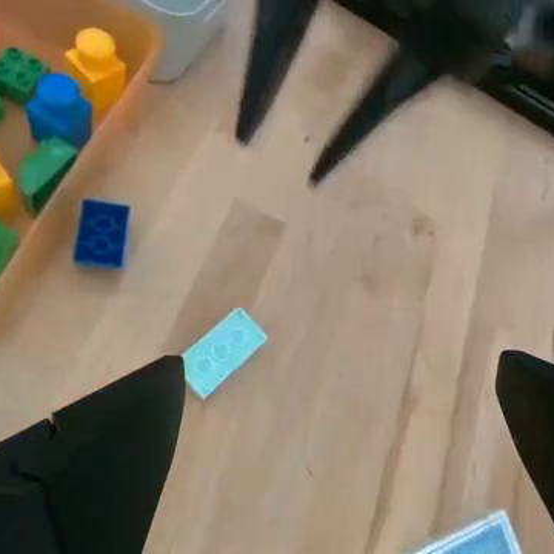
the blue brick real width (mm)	34
